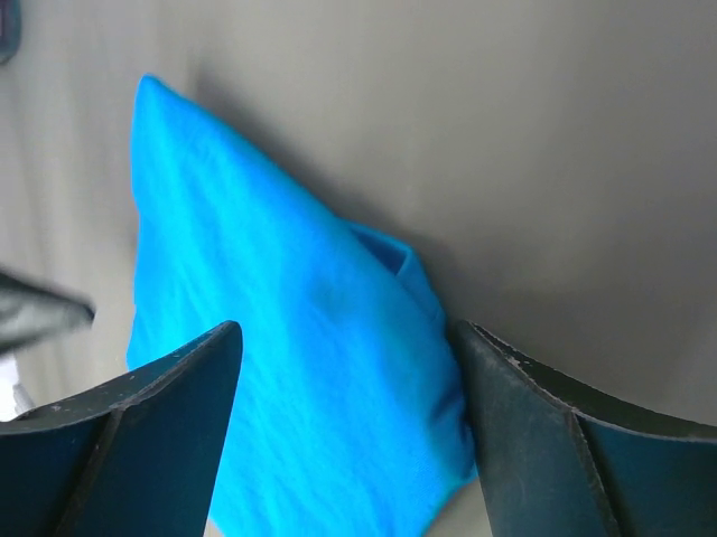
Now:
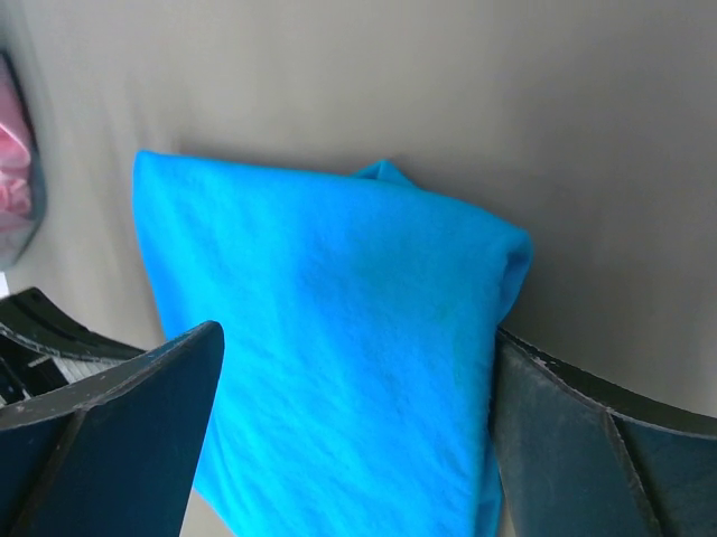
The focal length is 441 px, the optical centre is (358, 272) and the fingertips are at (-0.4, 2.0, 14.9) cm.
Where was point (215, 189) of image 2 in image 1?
[228, 175]
